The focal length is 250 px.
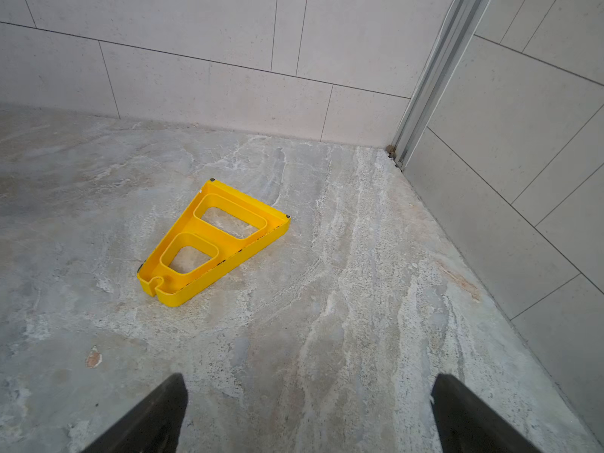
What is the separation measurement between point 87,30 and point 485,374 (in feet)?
1.786

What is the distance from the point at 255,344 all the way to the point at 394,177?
315 mm

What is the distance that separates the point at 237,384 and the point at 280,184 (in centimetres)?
21.9

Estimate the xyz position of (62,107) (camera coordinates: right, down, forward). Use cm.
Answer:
(-33.3, -15.4, 37.2)

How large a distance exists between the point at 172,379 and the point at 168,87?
40.2cm

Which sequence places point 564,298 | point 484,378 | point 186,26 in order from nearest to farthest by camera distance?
point 484,378
point 564,298
point 186,26

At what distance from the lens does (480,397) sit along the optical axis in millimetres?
185

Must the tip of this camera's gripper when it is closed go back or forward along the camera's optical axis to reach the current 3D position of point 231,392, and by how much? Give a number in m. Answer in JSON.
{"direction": "forward", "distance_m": 0.067}

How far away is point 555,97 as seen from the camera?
10.25 inches

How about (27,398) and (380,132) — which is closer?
(27,398)

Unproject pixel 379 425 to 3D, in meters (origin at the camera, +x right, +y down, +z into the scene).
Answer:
(0.051, 0.123, 0.160)

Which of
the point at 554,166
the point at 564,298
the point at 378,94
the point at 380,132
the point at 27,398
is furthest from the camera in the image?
the point at 380,132

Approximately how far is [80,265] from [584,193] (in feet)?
1.443

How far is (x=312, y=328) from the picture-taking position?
0.199 meters

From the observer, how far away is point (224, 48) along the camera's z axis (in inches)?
14.26

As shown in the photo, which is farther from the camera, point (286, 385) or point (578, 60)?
point (578, 60)

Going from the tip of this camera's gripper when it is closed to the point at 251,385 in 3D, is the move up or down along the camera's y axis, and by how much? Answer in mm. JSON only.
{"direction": "down", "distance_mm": 43}

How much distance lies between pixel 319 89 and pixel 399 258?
28.7cm

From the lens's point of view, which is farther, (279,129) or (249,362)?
(279,129)

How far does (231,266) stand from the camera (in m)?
0.221

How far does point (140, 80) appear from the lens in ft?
1.211

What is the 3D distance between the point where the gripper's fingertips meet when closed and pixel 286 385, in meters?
0.089

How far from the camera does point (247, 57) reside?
0.373 metres

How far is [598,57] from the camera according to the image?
230 mm

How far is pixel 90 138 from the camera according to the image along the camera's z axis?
31.9 cm

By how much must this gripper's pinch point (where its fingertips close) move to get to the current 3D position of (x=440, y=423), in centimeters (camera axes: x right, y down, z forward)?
(4.5, 0.8, -0.9)

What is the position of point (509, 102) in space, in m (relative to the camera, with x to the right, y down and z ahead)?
(0.253, -0.140, 0.308)
